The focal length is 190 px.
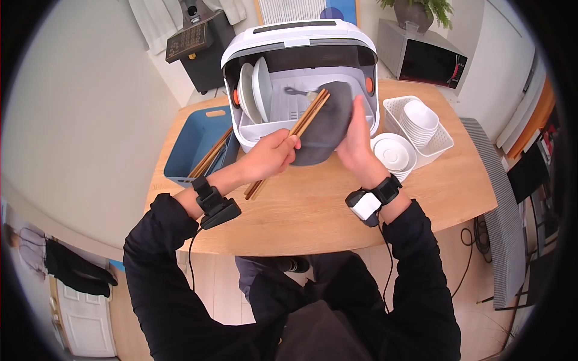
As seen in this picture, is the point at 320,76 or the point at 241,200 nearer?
the point at 241,200

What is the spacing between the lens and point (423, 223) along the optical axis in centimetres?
23.6

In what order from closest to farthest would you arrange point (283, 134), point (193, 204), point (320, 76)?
point (193, 204)
point (283, 134)
point (320, 76)

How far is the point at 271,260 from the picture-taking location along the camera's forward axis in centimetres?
72.6

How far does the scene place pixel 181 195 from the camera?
0.24 metres

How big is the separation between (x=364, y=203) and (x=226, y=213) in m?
0.22

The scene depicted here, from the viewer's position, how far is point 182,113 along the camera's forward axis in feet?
2.24

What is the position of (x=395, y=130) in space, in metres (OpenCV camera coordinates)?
(0.296, -0.119, 0.406)

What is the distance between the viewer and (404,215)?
25.8cm

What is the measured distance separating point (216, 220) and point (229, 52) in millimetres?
358

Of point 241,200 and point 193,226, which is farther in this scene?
point 241,200

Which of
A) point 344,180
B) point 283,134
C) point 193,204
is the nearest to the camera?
point 193,204

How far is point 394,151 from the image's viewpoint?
36.8 cm

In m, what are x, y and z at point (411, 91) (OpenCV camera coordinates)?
(0.569, -0.371, 0.605)

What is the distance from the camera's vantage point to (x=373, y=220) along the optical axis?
278 mm

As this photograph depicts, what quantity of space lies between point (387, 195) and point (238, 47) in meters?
0.42

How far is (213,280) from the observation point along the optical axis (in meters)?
1.10

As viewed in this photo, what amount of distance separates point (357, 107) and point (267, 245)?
0.33 meters

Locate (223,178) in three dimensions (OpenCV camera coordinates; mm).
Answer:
(-82, 3, 252)

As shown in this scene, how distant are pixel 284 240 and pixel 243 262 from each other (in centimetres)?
36.8

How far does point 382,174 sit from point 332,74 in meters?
0.41

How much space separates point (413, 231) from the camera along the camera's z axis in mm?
238

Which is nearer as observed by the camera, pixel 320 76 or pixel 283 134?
pixel 283 134
